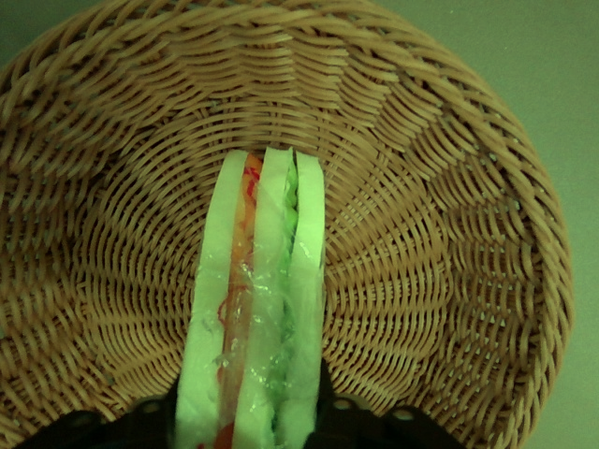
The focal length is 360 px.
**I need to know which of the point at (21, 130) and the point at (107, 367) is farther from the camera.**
The point at (107, 367) is further.

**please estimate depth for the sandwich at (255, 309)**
Estimated at 13.3cm.

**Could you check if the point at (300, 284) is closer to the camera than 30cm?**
yes

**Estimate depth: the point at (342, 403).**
I'd estimate 11.0cm.

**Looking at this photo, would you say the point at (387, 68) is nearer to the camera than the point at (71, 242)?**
yes

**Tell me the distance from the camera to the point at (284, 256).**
Looks like 14.3cm.

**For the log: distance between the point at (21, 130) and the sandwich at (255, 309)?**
My estimate is 12.5cm.

